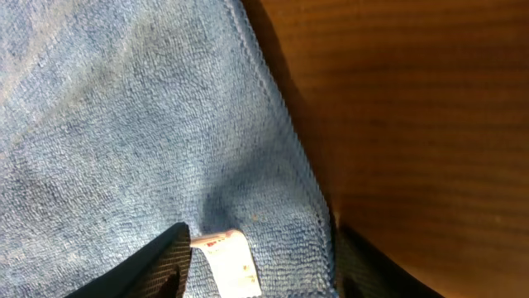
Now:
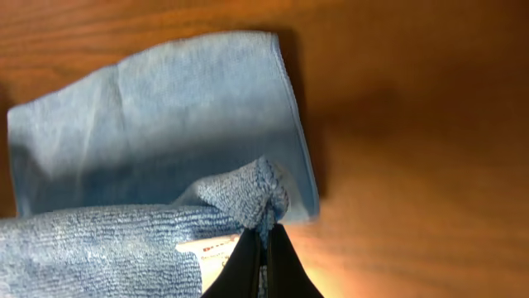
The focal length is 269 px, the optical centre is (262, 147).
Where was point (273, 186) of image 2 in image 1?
moved
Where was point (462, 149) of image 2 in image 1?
out of view
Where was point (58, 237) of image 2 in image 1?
out of view
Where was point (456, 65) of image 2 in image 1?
out of view
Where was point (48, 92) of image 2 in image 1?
out of view
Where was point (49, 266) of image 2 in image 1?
out of view
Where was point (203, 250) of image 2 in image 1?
moved
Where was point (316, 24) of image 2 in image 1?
out of view
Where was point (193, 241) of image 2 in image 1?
moved
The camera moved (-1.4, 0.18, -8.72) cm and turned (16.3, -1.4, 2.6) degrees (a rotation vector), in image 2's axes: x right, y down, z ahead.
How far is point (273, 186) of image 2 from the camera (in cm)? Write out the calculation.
Same point in image 1: it moved, so can't triangulate
Depth by eye ≈ 9.5 cm
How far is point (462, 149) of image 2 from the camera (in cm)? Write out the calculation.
Same point in image 1: out of view, so can't triangulate
Depth by eye ≈ 14.7 cm
